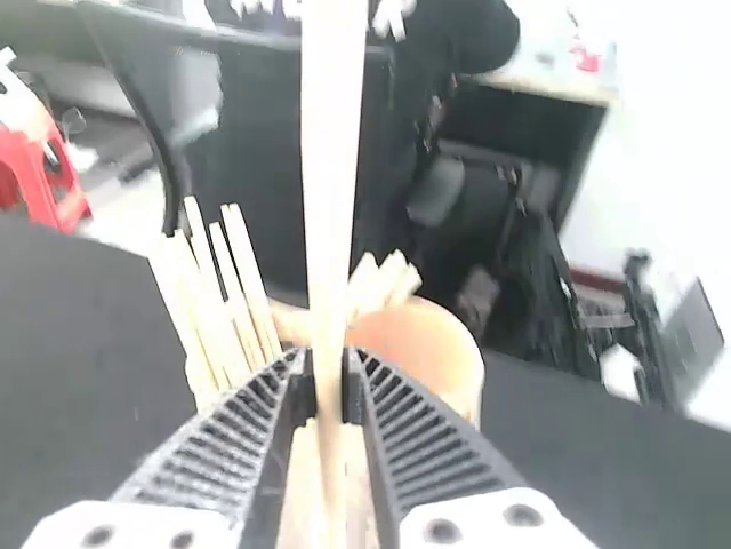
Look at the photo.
How far back from the lens is pixel (234, 40)? Reply in plain English.
The camera is 59.6 centimeters from pixel (234, 40).

Report the depth value at pixel (729, 173). Reply in plain English.
The camera is 125.7 centimeters from pixel (729, 173).

In terms of distance from the camera, by what margin does pixel (401, 339) exceed pixel (402, 437)? Reply in plain English.
21.7 centimeters behind.

Is pixel (33, 397) farther from the camera than pixel (546, 199)? Answer yes or no.
no

Kindly provide the distance between pixel (90, 353) and pixel (402, 437). Reply in plain English.
My estimate is 44.0 centimeters.

Estimate the true distance between pixel (234, 40) and pixel (729, 173). Reply in plain English.
123.2 centimeters

what's the real distance pixel (33, 397) to pixel (401, 339)
Reply in plain English.
Looks like 31.3 centimeters.

I'd like the distance from the camera to pixel (90, 353). Reply in plain English.
Around 45.8 centimeters.

